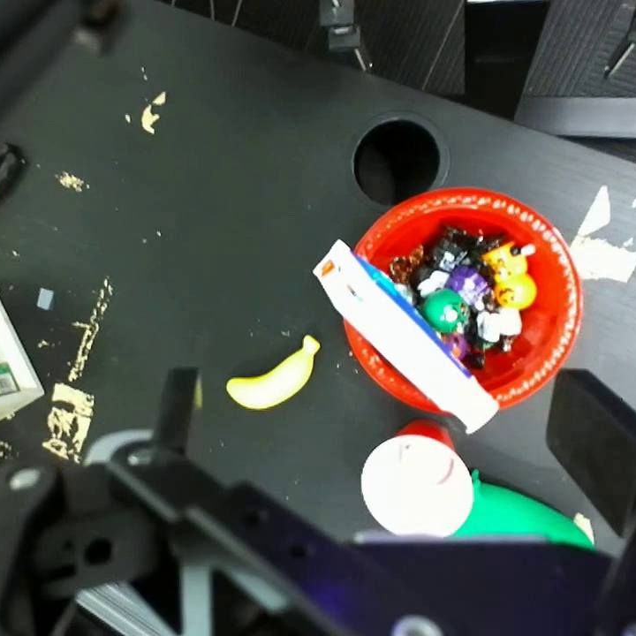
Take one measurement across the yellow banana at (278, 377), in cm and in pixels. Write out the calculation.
Actual size ≈ 8.1 cm
Opposite edges: (236, 402), (314, 358)
Apparent size = √((314 - 236)² + (402 - 358)²) = 90 px
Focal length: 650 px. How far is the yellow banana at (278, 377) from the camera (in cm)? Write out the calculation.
Distance = focal length × actual size / apparent size = 650 × 8.1 / 90 = 58.5 cm
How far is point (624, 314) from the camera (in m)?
0.513
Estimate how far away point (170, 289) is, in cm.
62.8
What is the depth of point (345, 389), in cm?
58.4
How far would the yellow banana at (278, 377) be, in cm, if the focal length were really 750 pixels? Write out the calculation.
Distance = focal length × actual size / apparent size = 750 × 8.1 / 90 = 67.5 cm
